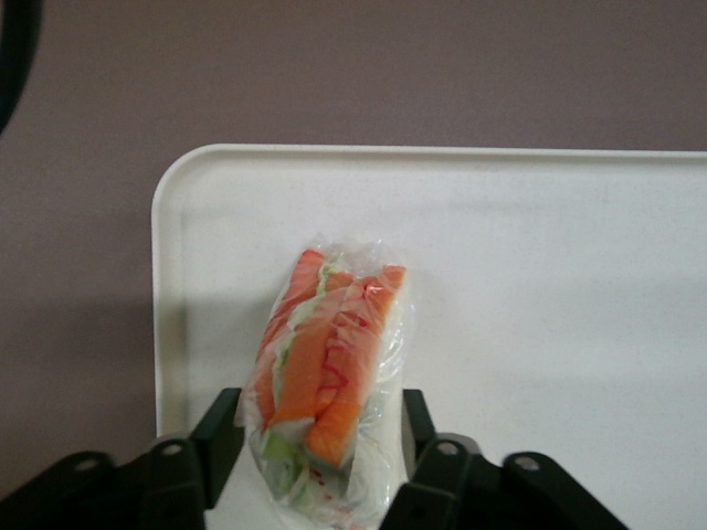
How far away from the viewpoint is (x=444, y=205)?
223 mm

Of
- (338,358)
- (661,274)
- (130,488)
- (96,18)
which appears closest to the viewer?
(130,488)

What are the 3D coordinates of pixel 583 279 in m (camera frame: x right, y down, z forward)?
(0.122, 0.005, 0.230)

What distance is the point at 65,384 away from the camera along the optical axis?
21.6 centimetres

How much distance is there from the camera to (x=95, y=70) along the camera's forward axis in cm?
21.1

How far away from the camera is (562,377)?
23.1 centimetres

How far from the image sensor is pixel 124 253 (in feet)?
0.71

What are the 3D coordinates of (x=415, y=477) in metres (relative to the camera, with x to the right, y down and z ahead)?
(0.014, 0.049, 0.100)

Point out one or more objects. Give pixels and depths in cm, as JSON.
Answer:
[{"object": "sandwich", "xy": [331, 364], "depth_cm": 13.6}, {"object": "tray", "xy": [551, 276], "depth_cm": 22.8}]

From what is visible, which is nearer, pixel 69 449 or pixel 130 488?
pixel 130 488

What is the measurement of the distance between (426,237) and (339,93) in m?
0.09

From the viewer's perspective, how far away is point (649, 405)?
0.23 m

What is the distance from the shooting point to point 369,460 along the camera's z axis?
0.577 ft

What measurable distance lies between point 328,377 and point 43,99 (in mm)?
203

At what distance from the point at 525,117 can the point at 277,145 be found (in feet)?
0.43

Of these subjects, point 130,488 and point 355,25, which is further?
point 355,25

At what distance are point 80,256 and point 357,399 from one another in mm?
171

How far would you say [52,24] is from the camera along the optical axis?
20.9 cm
